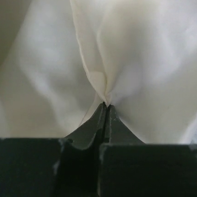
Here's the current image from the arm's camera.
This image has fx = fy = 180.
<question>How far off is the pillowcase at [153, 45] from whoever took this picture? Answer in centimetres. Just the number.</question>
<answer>13.0</answer>
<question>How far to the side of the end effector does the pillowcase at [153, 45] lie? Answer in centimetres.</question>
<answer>3.3 to the right</answer>
